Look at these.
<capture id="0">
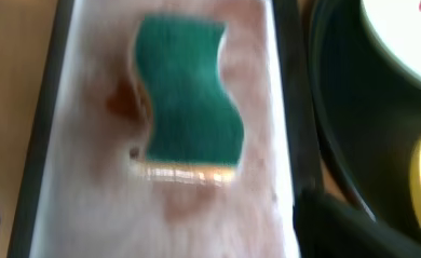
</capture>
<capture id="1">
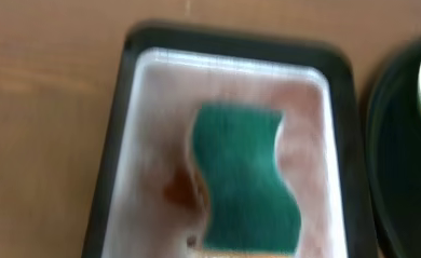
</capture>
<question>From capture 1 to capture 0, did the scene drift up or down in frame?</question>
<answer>Up.</answer>
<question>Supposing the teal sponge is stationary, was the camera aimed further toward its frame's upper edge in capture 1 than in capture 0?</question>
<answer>Yes.</answer>
